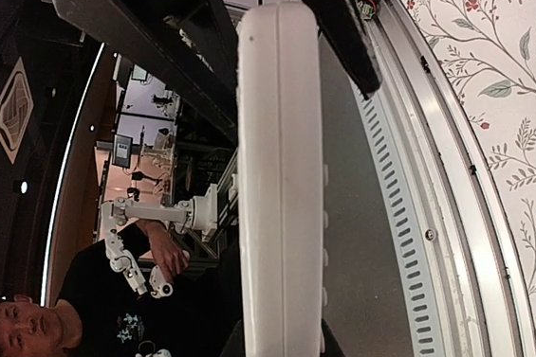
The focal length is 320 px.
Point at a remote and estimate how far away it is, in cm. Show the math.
Pixel: (278, 188)
Opposite edges: (238, 198), (323, 198)
Apparent size = 323 - 238 = 85 px
Actual size ≈ 1.6 cm
Depth = focal length · actual size / apparent size = 320 · 1.6 / 85 = 6.0 cm
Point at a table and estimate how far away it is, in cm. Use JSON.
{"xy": [366, 187], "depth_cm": 37.3}
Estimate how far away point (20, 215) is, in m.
3.305
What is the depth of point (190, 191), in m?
2.843
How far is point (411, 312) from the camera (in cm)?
27.5
